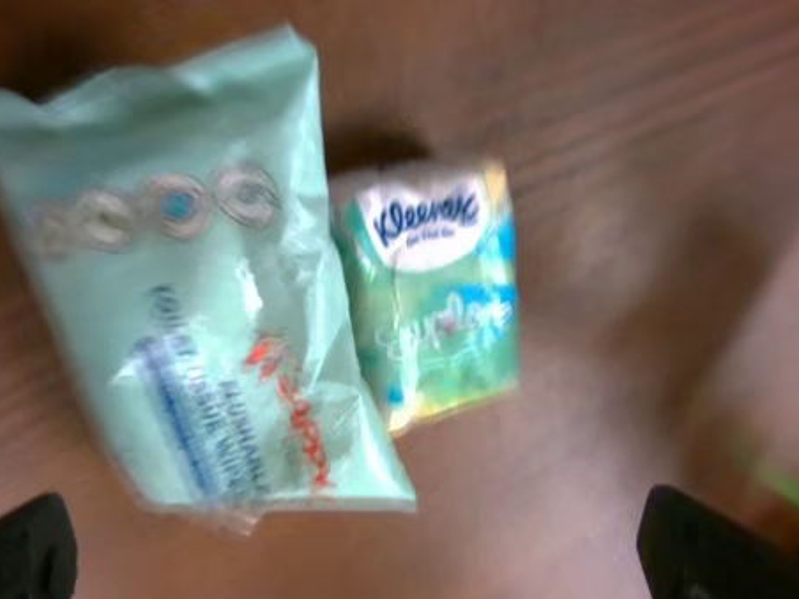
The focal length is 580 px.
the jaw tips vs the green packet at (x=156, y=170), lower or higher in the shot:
Lower.
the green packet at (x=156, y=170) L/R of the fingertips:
Left.
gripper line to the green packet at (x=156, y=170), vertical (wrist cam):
Up: 0.05 m.
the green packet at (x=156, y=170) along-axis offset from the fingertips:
0.04 m.
